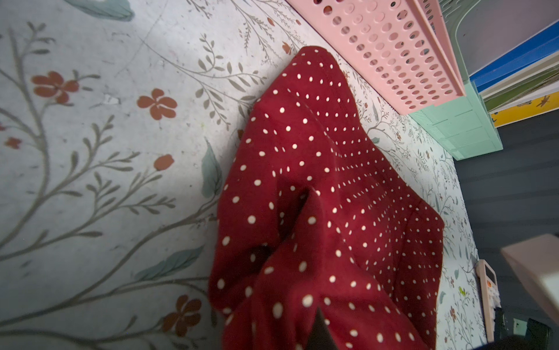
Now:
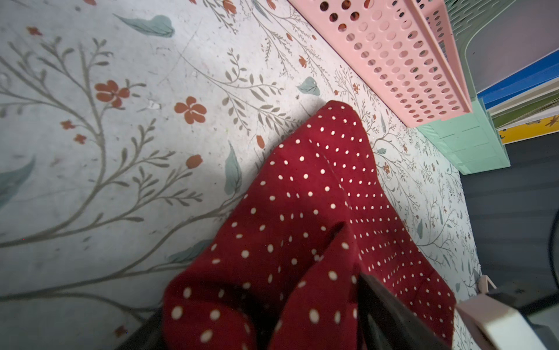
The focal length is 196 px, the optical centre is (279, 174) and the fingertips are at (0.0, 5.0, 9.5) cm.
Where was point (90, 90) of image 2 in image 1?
[25, 84]
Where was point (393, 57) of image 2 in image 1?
[383, 40]
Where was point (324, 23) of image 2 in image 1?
[308, 6]
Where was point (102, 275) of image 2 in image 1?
[49, 305]
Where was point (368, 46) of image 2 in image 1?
[355, 29]
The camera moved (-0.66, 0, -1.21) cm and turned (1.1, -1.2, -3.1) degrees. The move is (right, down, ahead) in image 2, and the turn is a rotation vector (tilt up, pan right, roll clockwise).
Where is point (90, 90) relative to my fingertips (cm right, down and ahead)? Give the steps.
In image 1: (25, 84)
Lens distortion: small
Without the rotation = (25, 84) rotated by (-1.1, 1.2, 3.1) degrees = (43, 78)
Shift in x = 43 - 90 = -47 px
Pixels from centre = 43 - 279 = -236 px
Depth = (focal length * move right - pixels from centre * move ahead) / shift = (196 * (-0.66) - (-236) * (-1.21)) / (-47) = (-129.36 - 285.56) / (-47) = -414.92 / (-47) = 8.8 cm
Right of the camera ~ -8.5 cm
Down from the camera ~ -3.5 cm
From the fingertips = (right, down, depth) - fingertips = (-8.5, -3.5, 8.8) - (0.0, 5.0, 9.5) = (-8.5, -8.5, -0.7) cm
Between the fingers? no
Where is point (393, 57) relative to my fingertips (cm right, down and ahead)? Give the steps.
In image 1: (383, 40)
Lens distortion: small
Without the rotation = (383, 40) rotated by (-1.1, 1.2, 3.1) degrees = (394, 50)
Shift in y = 50 - 57 = -7 px, too small to triangulate
Depth by eye ~ 22.9 cm
Right of the camera ~ 13.4 cm
Down from the camera ~ -12.8 cm
From the fingertips = (right, down, depth) - fingertips = (13.4, -12.8, 22.9) - (0.0, 5.0, 9.5) = (13.4, -17.8, 13.4) cm
Between the fingers? no
